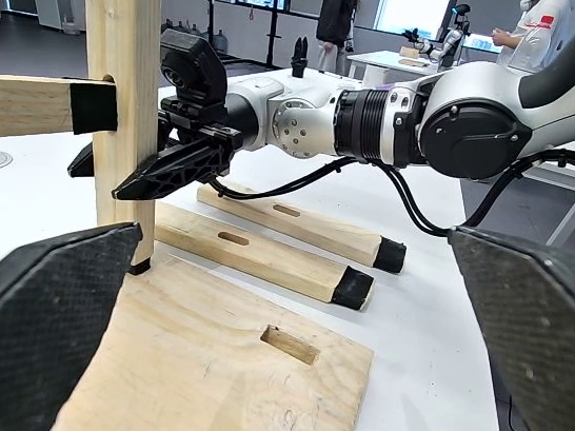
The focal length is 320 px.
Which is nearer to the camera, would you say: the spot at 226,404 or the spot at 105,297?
the spot at 105,297

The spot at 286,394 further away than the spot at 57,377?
yes

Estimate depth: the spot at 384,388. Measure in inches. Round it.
roughly 8 inches

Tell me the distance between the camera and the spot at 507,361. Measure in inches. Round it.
roughly 3 inches

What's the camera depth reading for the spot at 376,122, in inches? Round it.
roughly 11 inches

